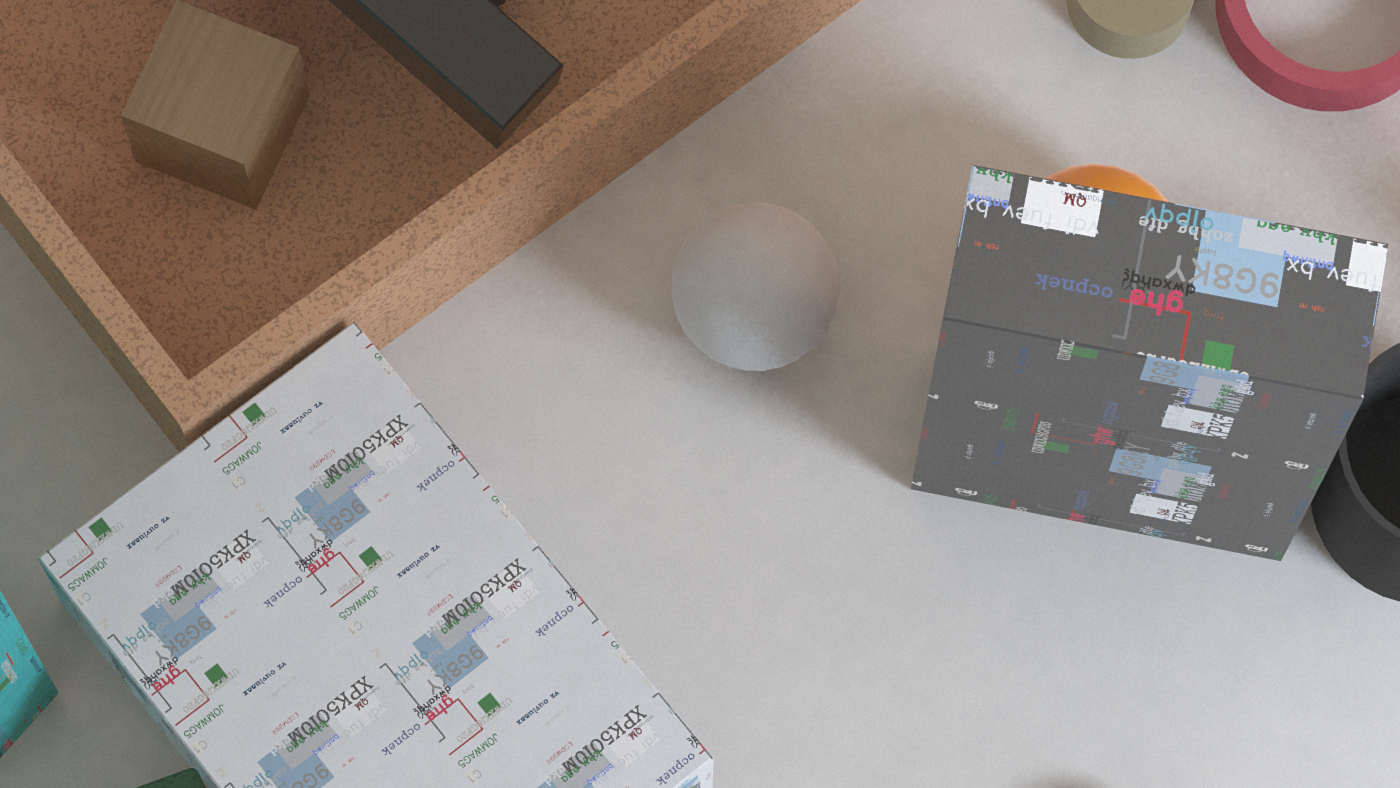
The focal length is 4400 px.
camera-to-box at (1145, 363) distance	5.1 ft
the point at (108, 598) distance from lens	5.5 ft
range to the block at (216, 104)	5.7 ft
